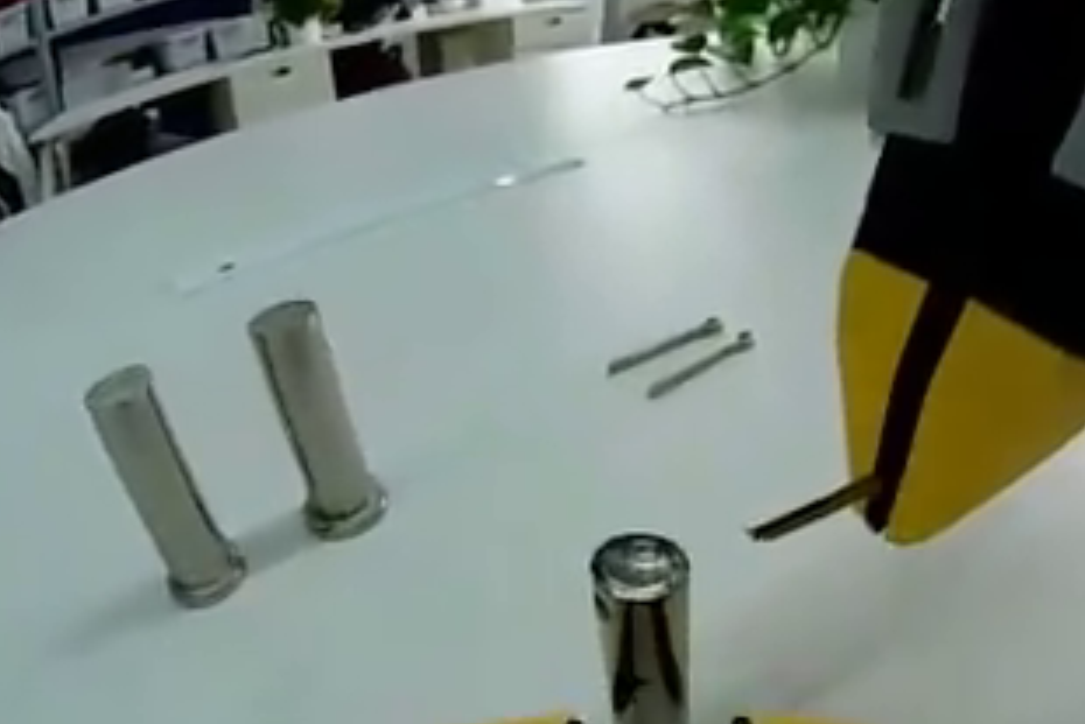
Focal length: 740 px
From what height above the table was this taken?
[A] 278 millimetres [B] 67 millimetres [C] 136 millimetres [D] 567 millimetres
C
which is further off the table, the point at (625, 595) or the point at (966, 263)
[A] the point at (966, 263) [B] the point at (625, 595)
A
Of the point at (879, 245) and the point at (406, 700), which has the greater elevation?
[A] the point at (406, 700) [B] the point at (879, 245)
B
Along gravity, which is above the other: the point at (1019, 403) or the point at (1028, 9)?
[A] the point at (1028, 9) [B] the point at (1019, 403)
A
